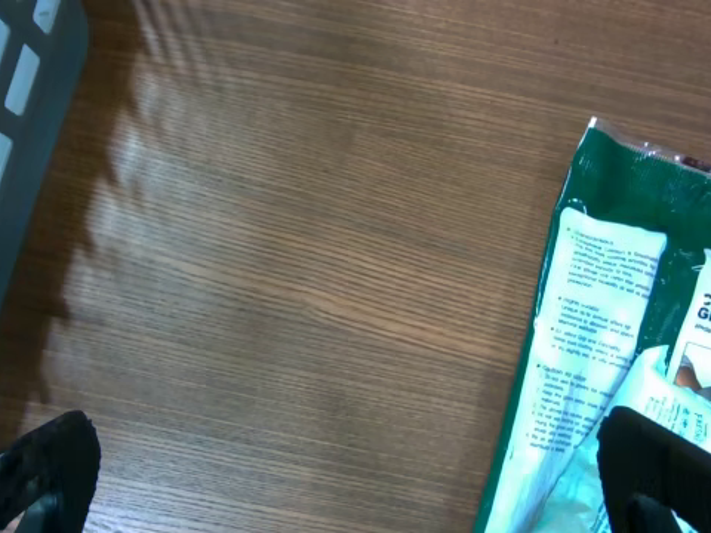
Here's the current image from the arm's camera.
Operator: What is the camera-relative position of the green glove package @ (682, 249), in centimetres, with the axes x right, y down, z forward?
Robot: 16.2, -0.9, 23.3
